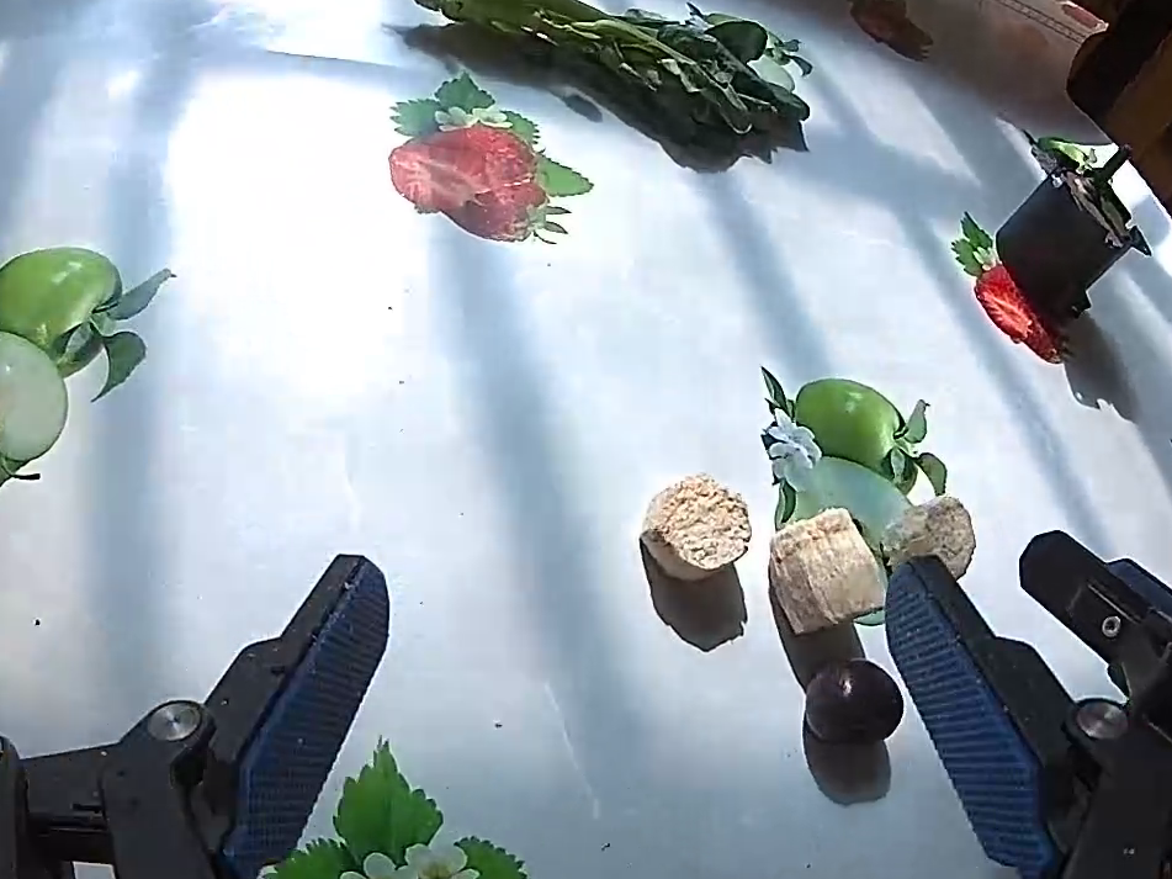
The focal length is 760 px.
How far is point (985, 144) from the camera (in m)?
0.44
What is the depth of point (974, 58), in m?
0.52
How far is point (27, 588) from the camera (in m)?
0.13
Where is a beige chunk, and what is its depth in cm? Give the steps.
Pixel: (699, 525)
Endpoints: (650, 554), (742, 499)
Size in the image = sqrt((742 - 650)**2 + (554 - 499)**2) = 107 px
Physical size ~ 2.9 cm
Distance = focal length * physical size / size in the image = 760 * 2.9 / 107 = 20.6 cm
